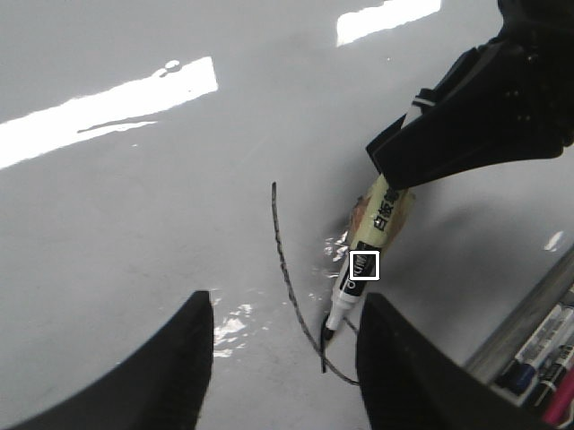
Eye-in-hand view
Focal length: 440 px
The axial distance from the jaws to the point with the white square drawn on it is 10 centimetres.
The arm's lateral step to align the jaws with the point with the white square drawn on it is 4 centimetres to the right.
